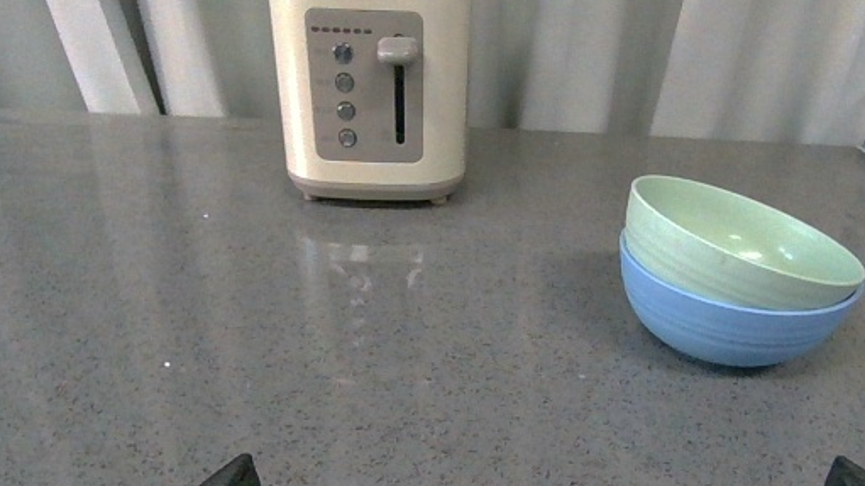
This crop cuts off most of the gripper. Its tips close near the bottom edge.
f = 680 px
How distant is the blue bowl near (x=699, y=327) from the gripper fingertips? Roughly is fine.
About 0.28 metres
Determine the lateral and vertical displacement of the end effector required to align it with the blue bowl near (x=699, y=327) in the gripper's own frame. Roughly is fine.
0.11 metres right, 0.10 metres down
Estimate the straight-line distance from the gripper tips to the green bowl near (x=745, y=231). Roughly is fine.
About 0.39 metres
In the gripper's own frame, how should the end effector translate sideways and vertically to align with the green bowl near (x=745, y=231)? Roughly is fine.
0.17 metres right, 0.09 metres down
